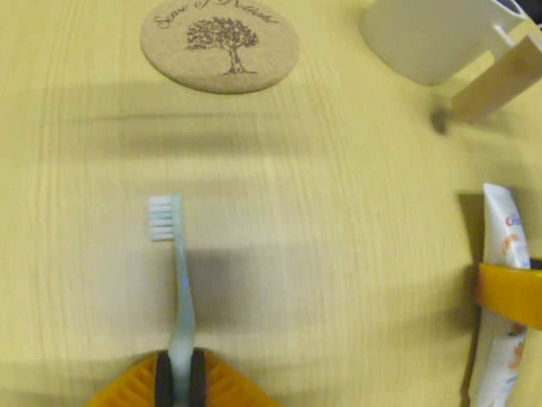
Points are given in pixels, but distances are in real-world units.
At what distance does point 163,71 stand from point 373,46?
153mm

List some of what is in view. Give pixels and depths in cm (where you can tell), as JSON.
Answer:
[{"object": "toothpaste", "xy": [504, 230]}, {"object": "cup", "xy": [437, 10]}, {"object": "pale blue toothbrush", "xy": [181, 298], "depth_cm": 14.1}, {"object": "round cork coaster", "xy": [219, 42], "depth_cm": 18.4}]

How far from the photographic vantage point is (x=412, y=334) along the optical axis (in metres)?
0.175

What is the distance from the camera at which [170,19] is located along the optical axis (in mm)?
181

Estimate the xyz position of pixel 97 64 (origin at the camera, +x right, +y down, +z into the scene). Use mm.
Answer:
(-94, -95, 164)

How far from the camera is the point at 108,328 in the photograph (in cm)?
13.3

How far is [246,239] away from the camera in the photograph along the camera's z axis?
16.2 centimetres

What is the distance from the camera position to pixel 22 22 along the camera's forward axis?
0.518ft

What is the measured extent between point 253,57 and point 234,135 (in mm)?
61

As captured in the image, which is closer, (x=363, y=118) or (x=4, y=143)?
(x=4, y=143)

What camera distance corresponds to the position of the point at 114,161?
15.4cm

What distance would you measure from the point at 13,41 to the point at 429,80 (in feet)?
0.954

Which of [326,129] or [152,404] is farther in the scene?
[326,129]

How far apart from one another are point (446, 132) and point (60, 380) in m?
0.292

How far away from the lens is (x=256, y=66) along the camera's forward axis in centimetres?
18.5

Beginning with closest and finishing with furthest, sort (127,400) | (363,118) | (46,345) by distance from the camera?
(127,400), (46,345), (363,118)

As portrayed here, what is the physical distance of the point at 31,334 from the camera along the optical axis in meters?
0.120

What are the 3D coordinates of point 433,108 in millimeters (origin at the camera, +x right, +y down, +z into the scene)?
(124, -79, 223)
